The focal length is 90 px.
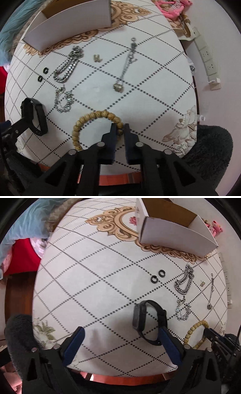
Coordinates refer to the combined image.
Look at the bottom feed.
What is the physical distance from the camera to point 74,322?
0.475 ft

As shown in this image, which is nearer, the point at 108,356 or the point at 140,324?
the point at 140,324

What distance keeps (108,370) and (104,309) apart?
0.389 feet

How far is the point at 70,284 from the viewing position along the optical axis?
0.15 m

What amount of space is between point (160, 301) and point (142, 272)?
5.9cm

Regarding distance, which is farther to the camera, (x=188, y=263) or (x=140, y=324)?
(x=188, y=263)

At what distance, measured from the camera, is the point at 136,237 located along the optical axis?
158 millimetres

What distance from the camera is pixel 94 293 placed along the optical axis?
5.86 inches

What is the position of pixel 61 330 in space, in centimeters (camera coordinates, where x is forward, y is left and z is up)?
(14.3, 11.4, -5.8)

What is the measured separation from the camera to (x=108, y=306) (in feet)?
0.48

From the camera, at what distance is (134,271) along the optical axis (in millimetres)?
152

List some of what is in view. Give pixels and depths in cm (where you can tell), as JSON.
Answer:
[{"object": "round tabletop", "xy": [90, 282], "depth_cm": 15.0}, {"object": "blue cloth", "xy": [25, 222]}]

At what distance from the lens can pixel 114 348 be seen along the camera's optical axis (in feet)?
0.46

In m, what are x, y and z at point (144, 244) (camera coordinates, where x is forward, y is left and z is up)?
(0.157, -0.047, 0.113)

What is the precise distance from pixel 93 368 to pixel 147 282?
0.625ft

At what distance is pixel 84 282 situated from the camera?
0.493ft

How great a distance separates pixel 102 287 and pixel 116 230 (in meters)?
0.13
